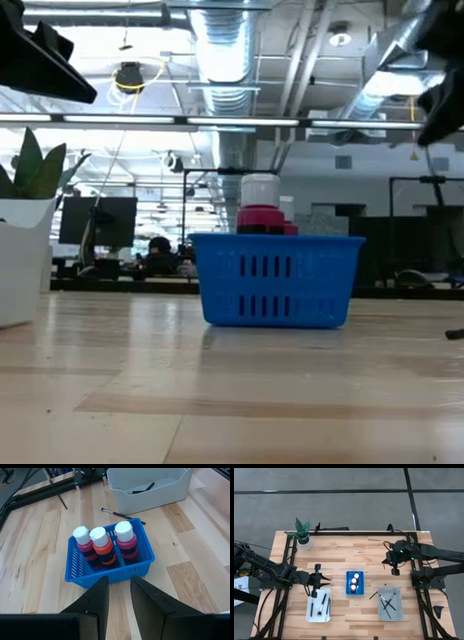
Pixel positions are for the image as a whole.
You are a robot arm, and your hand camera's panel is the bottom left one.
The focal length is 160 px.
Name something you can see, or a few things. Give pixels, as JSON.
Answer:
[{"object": "blue basket", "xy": [143, 559]}]

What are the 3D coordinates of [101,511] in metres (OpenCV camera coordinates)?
(-0.041, -0.126, 0.461)

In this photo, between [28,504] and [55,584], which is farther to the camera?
[28,504]

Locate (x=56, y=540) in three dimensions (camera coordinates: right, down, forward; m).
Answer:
(-0.163, -0.037, 0.426)

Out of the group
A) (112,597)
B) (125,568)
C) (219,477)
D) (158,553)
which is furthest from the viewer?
(219,477)

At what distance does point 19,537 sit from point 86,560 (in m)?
0.321

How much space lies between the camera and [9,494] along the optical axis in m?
3.004

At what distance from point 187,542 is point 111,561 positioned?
0.527ft

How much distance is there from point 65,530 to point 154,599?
0.419 m

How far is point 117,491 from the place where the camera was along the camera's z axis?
1.154 ft

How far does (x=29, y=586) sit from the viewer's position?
0.346 metres

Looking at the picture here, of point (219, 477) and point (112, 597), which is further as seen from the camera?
point (219, 477)

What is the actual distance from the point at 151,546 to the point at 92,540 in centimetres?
14.2

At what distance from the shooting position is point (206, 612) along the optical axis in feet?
0.770

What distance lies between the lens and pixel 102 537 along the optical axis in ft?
0.806

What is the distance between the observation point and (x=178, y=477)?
0.437 m

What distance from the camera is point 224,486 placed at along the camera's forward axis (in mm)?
399

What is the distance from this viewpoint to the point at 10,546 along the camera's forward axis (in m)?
0.463
